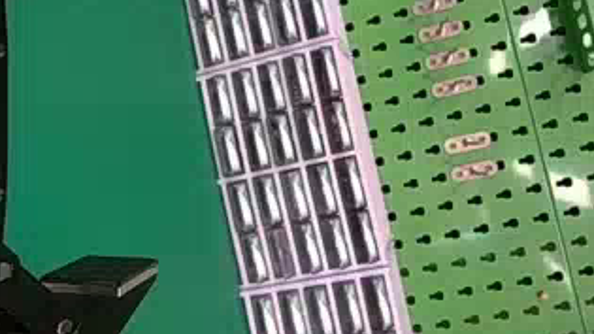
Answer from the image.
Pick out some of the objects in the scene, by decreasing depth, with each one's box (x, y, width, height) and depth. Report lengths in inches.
1. silver metal part: [202, 19, 21, 45]; 24.4 in
2. silver metal part: [207, 75, 27, 48]; 24.2 in
3. silver metal part: [230, 9, 19, 48]; 24.1 in
4. silver metal part: [238, 70, 22, 47]; 23.9 in
5. silver metal part: [255, 2, 18, 47]; 23.8 in
6. silver metal part: [230, 183, 26, 49]; 23.7 in
7. silver metal part: [258, 177, 25, 49]; 23.6 in
8. silver metal part: [245, 234, 25, 49]; 23.4 in
9. silver metal part: [285, 172, 24, 49]; 23.3 in
10. silver metal part: [302, 223, 20, 51]; 23.0 in
11. silver metal part: [315, 164, 23, 51]; 22.9 in
12. silver metal part: [358, 211, 21, 51]; 22.5 in

